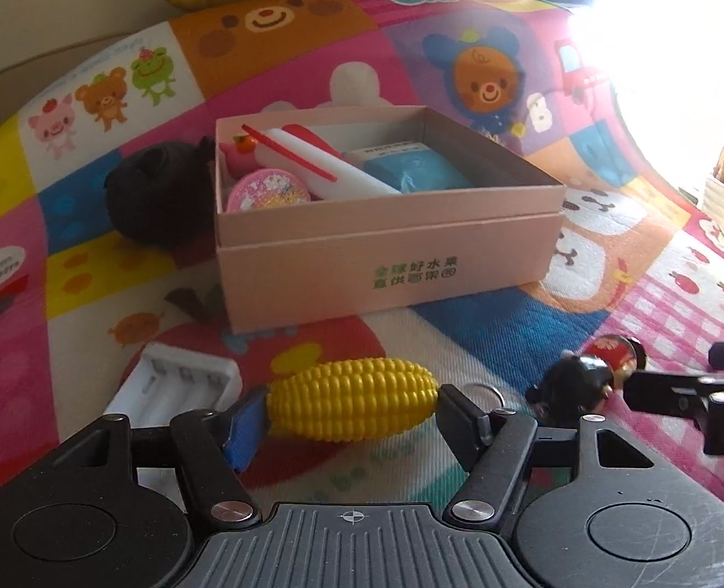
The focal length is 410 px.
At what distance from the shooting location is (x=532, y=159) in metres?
0.440

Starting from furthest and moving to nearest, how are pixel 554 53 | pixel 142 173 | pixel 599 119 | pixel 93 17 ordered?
1. pixel 93 17
2. pixel 599 119
3. pixel 554 53
4. pixel 142 173

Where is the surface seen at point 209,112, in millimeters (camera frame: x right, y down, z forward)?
(-148, -177, 350)

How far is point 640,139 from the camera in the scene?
1.640 feet

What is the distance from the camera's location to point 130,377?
0.527ft

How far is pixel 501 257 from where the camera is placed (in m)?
0.229

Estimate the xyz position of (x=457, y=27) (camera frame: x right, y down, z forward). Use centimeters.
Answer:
(11.1, -30.2, 38.3)

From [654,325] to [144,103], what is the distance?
1.565 feet

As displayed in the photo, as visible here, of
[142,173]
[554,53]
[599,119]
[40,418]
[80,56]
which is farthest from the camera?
[80,56]

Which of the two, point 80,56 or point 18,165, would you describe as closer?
point 18,165

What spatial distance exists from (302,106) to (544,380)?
1.082 feet

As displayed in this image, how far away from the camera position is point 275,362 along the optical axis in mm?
193

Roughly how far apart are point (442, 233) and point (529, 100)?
0.341 metres

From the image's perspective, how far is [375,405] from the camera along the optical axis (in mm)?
129

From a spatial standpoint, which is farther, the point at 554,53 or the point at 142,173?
the point at 554,53

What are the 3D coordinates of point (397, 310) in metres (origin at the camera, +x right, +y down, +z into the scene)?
(0.020, 0.009, 0.229)

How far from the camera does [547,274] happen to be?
10.48 inches

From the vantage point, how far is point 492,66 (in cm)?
39.6

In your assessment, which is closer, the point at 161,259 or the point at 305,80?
the point at 161,259

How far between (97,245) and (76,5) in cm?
110.7

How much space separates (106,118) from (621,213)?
0.539 metres

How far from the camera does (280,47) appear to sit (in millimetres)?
353

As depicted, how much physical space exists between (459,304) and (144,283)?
0.198m
